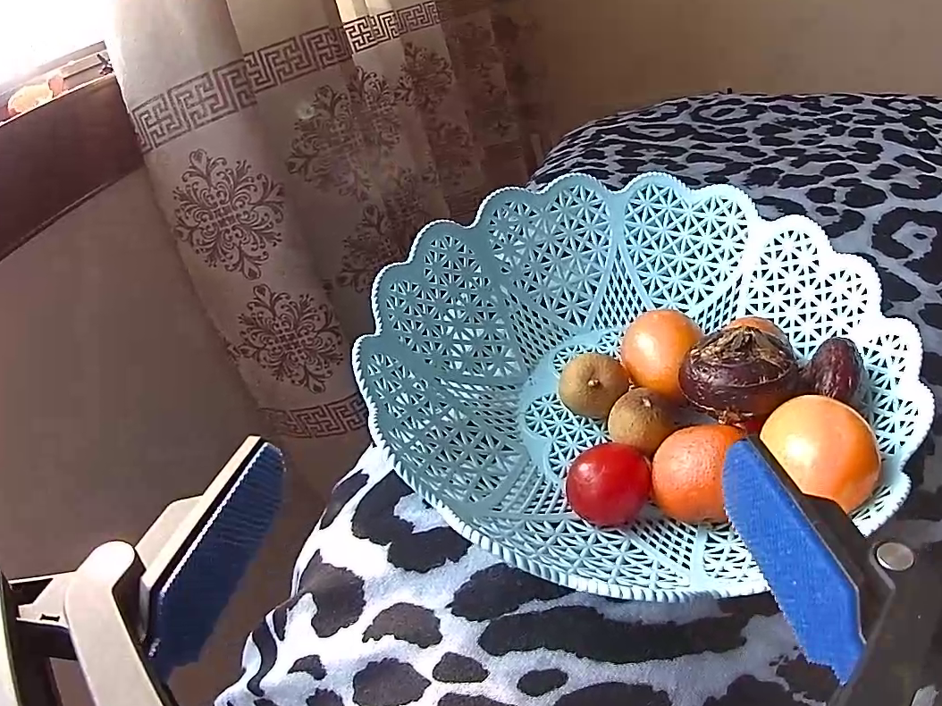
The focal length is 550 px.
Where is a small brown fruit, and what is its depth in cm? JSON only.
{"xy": [591, 382], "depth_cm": 20.7}
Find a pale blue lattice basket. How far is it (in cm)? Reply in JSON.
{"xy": [486, 310], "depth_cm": 25.5}
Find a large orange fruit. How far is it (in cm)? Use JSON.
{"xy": [819, 439], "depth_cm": 13.8}
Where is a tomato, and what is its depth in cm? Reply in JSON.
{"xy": [610, 479], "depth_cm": 17.3}
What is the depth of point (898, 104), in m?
0.444
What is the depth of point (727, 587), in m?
0.116
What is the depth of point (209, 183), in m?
0.498
